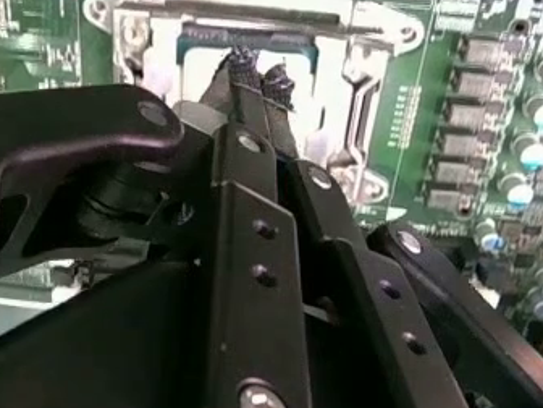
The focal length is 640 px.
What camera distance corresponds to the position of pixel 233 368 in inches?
2.63

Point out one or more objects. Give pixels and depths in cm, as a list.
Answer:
- cpu cover (377,26): 19.1 cm

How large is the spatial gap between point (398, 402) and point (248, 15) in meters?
0.138

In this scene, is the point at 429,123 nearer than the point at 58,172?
No

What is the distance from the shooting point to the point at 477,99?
8.01 inches

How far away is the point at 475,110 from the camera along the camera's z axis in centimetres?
20.2

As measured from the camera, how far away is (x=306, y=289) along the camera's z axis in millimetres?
107

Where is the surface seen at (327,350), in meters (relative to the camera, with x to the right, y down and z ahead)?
(0.007, 0.019, 0.090)

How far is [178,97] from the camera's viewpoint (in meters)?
0.199

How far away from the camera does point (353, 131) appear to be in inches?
8.20

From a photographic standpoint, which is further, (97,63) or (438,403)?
(97,63)

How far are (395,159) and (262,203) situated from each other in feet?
0.414

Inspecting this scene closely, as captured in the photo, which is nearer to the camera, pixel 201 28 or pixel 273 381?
pixel 273 381

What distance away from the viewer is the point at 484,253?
230mm

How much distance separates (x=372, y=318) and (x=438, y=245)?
0.151m

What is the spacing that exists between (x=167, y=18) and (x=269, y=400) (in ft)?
0.470

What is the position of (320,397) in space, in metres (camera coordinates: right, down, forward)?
(0.006, 0.023, 0.081)

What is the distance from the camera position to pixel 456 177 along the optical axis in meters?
0.214
